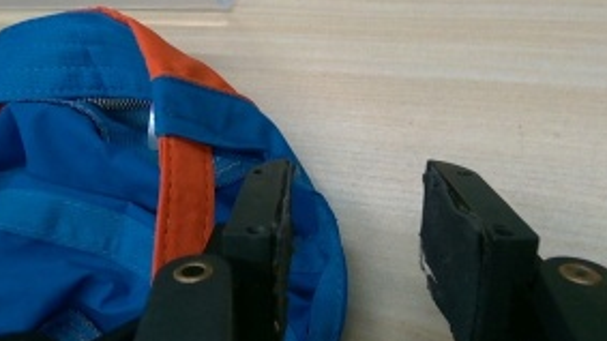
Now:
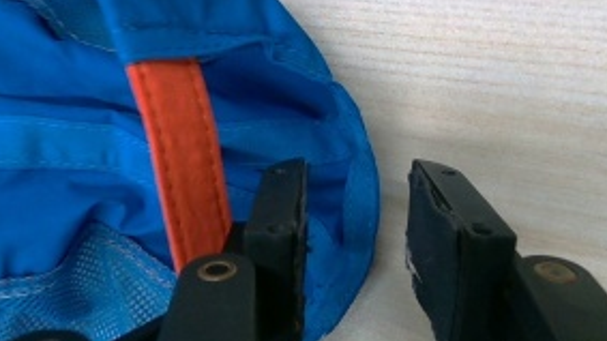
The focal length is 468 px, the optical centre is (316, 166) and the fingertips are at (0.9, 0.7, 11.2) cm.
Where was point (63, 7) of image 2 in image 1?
[114, 134]
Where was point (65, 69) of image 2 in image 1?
[101, 166]
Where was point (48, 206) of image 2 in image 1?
[41, 277]
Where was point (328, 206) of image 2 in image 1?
[299, 309]
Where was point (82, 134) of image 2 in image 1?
[97, 217]
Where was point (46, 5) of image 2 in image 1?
[103, 123]
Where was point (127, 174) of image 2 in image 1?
[123, 261]
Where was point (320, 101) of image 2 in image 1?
[302, 220]
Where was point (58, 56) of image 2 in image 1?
[101, 154]
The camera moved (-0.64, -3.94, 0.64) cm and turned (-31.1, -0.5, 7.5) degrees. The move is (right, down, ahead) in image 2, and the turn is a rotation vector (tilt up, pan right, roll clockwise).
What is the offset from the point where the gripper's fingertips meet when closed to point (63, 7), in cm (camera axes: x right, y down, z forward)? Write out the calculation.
Same point in image 1: (114, 134)
Lens distortion: small
Corrected for the turn = (114, 134) rotated by (31.1, 0.5, -7.5) degrees = (58, -124)
Disparity in y = -124 - 7 = -131 px
Pixels from centre = -124 - 166 = -290 px
Depth = (focal length · move down - pixels from centre · move ahead) / disparity = (468 · (-3.94) - (-290) · 0.64) / (-131) = (-1843.92 - (-185.6)) / (-131) = -1658.32 / (-131) = 12.7 cm
Right of the camera = (x - centre x) · depth / focal length = (63 - 316) · 12.7 / 468 = -6.9 cm
Down from the camera = (y - centre y) · depth / focal length = (7 - 166) · 12.7 / 468 = -4.3 cm
From the fingertips = (right, down, depth) - fingertips = (-6.9, -4.3, 12.7) - (0.9, 0.7, 11.2) = (-7.8, -5.0, 1.5) cm
Would closing now pinch that exact spot? no
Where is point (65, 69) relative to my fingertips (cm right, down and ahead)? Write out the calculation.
Same point in image 1: (101, 166)
Lens distortion: small
Corrected for the turn = (101, 166) rotated by (31.1, 0.5, -7.5) degrees = (59, -79)
Disparity in y = -79 - 69 = -148 px
Pixels from centre = -79 - 166 = -245 px
Depth = (focal length · move down - pixels from centre · move ahead) / disparity = (468 · (-3.94) - (-245) · 0.64) / (-148) = (-1843.92 - (-156.8)) / (-148) = -1687.12 / (-148) = 11.4 cm
Right of the camera = (x - centre x) · depth / focal length = (65 - 316) · 11.4 / 468 = -6.1 cm
Down from the camera = (y - centre y) · depth / focal length = (69 - 166) · 11.4 / 468 = -2.4 cm
From the fingertips = (right, down, depth) - fingertips = (-6.1, -2.4, 11.4) - (0.9, 0.7, 11.2) = (-7.0, -3.1, 0.2) cm
Would closing now pinch that exact spot? no
